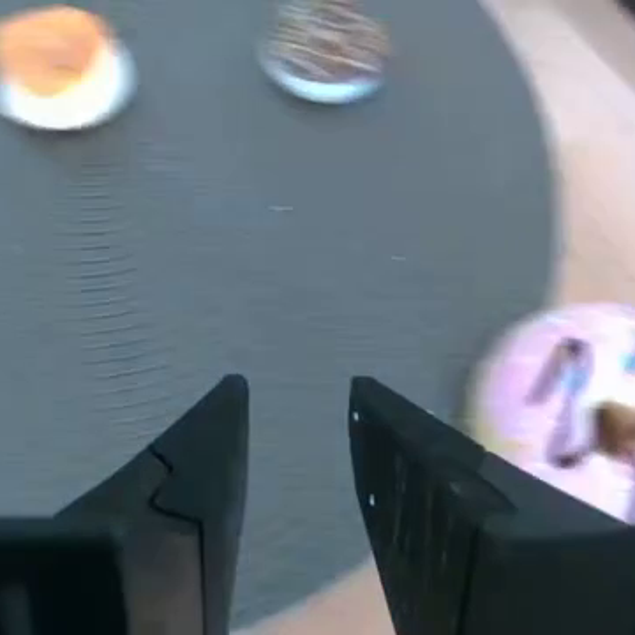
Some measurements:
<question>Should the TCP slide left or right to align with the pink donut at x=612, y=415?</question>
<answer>right</answer>
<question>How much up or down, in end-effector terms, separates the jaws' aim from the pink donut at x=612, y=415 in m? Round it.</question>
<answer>0.03 metres down</answer>
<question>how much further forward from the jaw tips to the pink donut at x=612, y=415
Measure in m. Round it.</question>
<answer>0.05 metres</answer>
